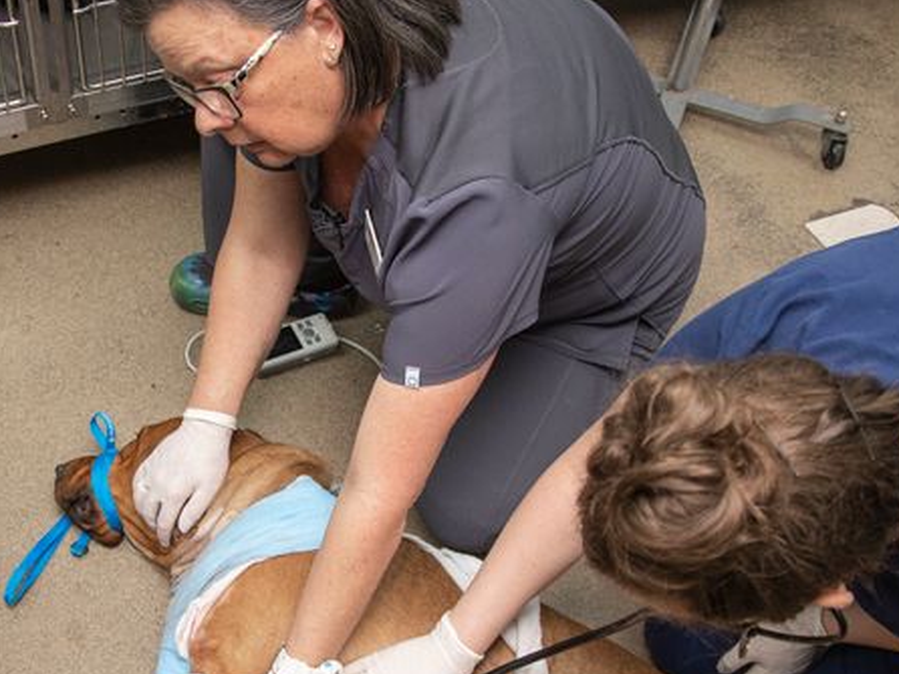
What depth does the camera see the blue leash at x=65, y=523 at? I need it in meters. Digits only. 2.12
